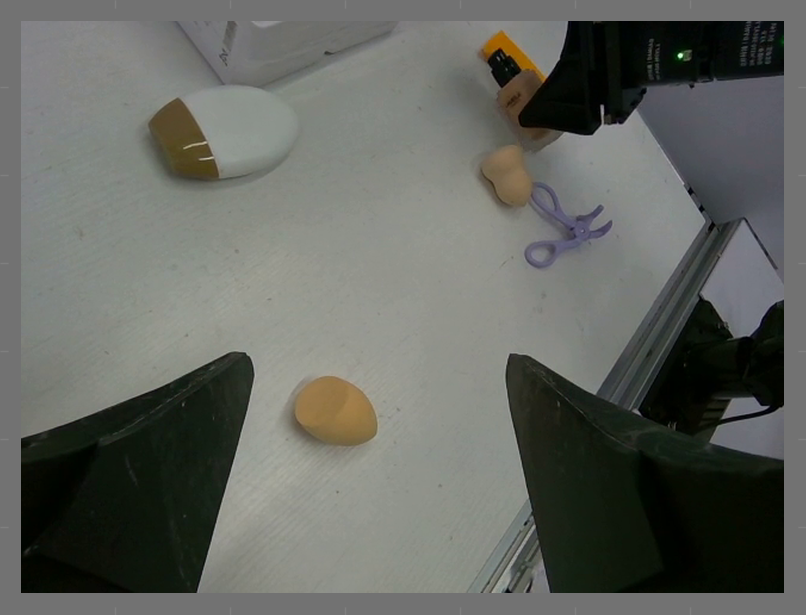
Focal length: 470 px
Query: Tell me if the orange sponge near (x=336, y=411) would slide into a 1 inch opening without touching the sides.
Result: no
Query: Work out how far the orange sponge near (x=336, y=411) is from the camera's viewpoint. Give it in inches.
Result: 11.1 inches
